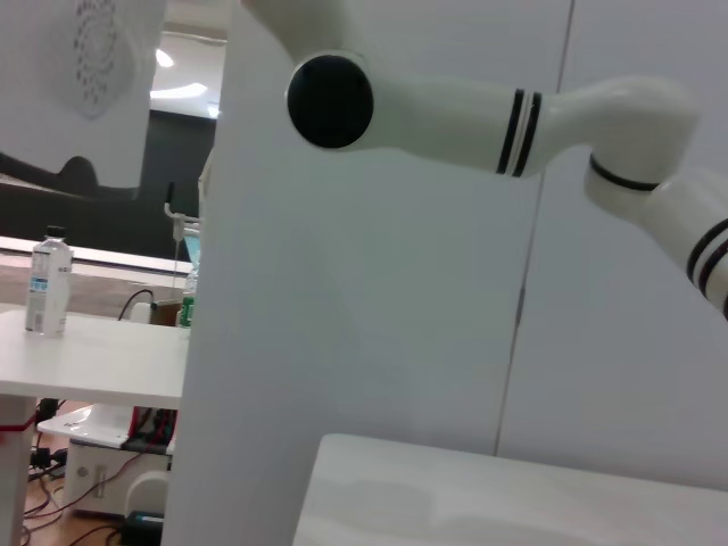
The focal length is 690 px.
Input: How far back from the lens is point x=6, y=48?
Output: 17.7 cm
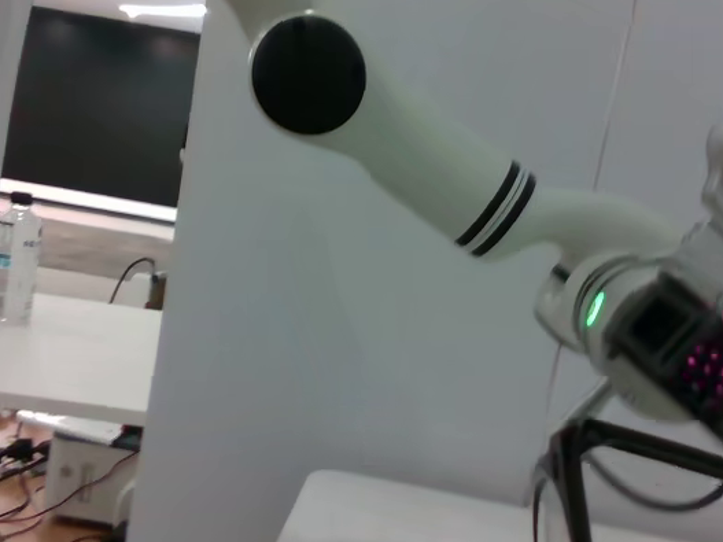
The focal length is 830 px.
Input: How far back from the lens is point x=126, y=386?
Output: 88.2 cm
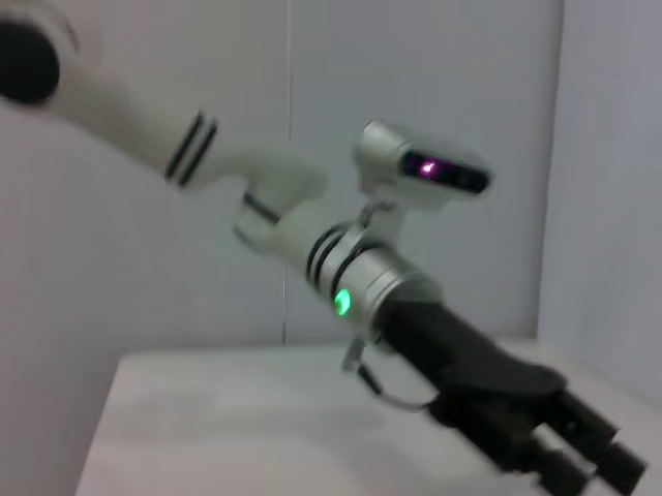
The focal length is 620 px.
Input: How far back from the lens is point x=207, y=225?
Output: 77.1 cm
